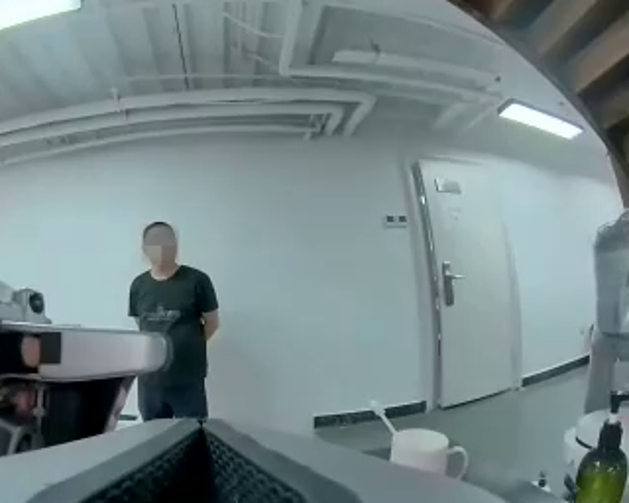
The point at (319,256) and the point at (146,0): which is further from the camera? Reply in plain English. Of the point at (319,256) and the point at (146,0), the one sitting further away is the point at (319,256).
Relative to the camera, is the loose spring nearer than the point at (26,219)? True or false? There isn't a loose spring in this view.
